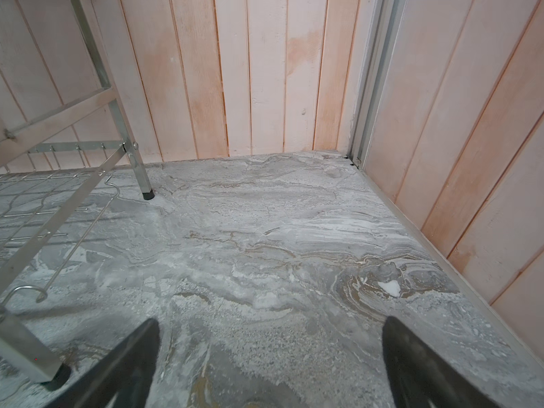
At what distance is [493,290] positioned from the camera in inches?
10.86

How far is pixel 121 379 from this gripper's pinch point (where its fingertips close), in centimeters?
5.1

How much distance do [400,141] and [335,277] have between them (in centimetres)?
27.8

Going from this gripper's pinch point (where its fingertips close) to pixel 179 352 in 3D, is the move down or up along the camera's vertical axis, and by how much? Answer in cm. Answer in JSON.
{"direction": "down", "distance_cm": 6.8}

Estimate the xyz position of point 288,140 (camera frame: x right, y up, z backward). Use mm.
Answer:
(34, 129, -494)

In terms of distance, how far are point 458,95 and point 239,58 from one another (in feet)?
1.101

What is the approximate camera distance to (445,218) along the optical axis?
328mm

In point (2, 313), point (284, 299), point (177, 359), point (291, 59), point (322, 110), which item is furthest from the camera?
point (322, 110)

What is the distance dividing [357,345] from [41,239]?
271 mm

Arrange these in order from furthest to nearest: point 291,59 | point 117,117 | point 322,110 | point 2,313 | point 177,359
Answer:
point 322,110, point 291,59, point 117,117, point 177,359, point 2,313

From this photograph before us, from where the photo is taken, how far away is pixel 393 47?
38.9 cm

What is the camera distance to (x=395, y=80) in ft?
1.291

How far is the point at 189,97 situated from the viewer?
0.421 m

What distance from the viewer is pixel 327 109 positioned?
47.1cm

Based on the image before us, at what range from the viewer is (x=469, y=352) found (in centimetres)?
19.4

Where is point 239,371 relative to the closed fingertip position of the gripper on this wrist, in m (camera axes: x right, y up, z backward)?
(-0.023, -0.076, -0.088)

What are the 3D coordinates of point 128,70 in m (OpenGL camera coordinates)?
(-0.247, 0.216, -0.385)

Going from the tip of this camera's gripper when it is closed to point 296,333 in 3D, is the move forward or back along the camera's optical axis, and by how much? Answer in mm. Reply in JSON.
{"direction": "forward", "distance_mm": 111}

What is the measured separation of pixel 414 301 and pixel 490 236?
13.6 centimetres

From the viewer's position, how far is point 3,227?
1.007 feet

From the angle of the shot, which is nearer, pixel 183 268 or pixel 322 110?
pixel 183 268

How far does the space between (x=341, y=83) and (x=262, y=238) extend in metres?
0.340

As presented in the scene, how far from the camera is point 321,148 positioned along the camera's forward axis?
51.6 cm

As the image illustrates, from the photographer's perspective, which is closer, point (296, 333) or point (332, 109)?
point (296, 333)

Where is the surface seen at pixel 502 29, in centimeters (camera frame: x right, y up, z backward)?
(24.4, 17.3, -24.2)

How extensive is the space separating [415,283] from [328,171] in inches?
9.11
